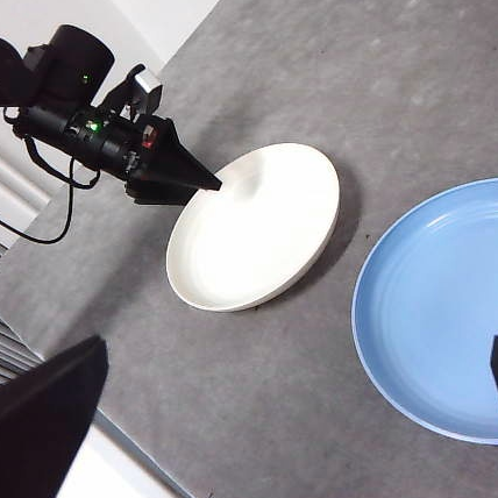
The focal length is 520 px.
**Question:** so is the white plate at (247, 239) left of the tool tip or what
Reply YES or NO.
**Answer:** YES

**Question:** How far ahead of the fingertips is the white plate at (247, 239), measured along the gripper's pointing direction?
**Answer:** around 38.3 cm

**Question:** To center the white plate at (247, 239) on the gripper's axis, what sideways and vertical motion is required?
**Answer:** 5.3 cm to the left; 13.2 cm down

